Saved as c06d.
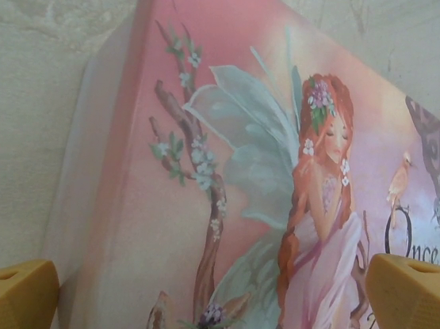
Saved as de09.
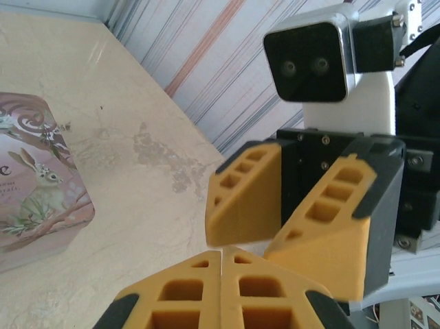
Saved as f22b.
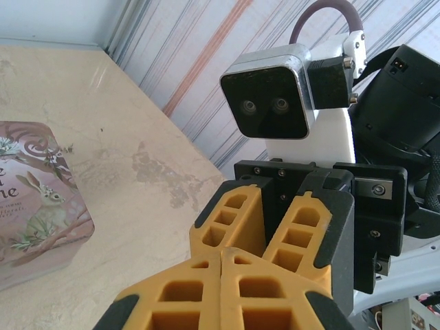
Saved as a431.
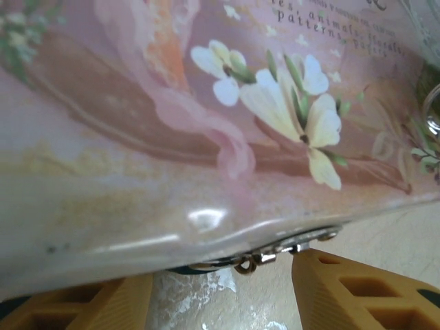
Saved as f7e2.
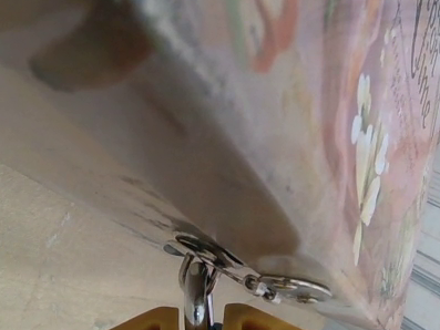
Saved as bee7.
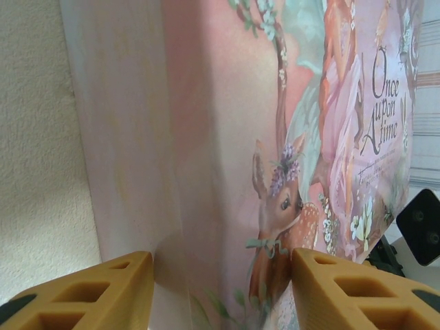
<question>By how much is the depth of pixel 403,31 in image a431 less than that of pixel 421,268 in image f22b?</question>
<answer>0.270 meters</answer>
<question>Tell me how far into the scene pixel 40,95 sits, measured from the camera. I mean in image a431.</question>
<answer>0.029 meters</answer>
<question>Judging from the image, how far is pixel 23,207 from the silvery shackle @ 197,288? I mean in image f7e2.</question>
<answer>0.123 meters</answer>
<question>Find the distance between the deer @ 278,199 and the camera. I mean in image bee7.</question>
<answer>0.077 meters</answer>
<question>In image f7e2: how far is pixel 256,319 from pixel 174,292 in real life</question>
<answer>0.223 meters</answer>
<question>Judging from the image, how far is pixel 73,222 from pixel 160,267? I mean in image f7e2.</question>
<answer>0.083 meters</answer>
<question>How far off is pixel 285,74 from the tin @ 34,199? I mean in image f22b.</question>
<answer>0.297 meters</answer>
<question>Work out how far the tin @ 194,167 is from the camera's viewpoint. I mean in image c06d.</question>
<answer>0.075 meters</answer>
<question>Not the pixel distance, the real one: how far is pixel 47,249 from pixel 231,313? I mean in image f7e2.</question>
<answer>0.140 meters</answer>
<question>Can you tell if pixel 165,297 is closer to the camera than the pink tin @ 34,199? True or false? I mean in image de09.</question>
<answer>true</answer>
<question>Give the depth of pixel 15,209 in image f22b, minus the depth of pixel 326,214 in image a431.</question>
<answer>0.224 meters</answer>
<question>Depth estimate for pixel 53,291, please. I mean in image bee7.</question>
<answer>0.066 meters</answer>
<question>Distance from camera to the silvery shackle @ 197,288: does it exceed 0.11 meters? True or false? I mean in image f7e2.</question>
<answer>false</answer>
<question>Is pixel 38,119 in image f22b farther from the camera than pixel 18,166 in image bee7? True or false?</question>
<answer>true</answer>
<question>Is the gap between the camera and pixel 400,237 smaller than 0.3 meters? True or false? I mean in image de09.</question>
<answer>true</answer>
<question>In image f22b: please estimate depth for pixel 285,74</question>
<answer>0.119 meters</answer>
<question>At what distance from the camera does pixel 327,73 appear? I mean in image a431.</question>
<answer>0.062 meters</answer>
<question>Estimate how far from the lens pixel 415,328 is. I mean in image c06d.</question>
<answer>0.076 meters</answer>
